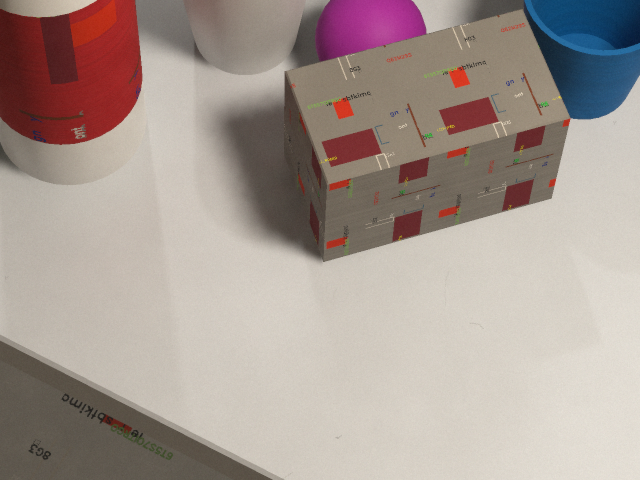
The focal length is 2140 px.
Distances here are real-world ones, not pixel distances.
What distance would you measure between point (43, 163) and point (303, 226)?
13.2cm

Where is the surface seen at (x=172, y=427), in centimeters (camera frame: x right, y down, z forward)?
(-7.0, 8.9, 101.7)

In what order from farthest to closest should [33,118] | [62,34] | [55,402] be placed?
[55,402] > [33,118] > [62,34]

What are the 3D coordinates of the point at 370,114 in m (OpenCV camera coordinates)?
(0.024, -0.059, 1.006)

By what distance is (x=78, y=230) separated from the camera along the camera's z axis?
106.4cm

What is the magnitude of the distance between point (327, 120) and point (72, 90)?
0.120 m

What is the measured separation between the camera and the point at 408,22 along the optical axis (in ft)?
3.497

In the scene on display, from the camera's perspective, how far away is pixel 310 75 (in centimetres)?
101.6

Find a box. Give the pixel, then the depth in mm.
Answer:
(423, 134), 1002 mm

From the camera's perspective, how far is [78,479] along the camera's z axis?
1932 mm

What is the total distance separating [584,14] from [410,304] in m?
0.185

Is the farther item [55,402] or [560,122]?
[55,402]

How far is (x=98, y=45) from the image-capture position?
978 millimetres

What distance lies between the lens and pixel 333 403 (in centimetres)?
102.3

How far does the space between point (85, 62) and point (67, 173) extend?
0.097m

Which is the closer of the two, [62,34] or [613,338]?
[62,34]

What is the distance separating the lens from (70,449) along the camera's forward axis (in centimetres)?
194.5

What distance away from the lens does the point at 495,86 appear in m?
1.015
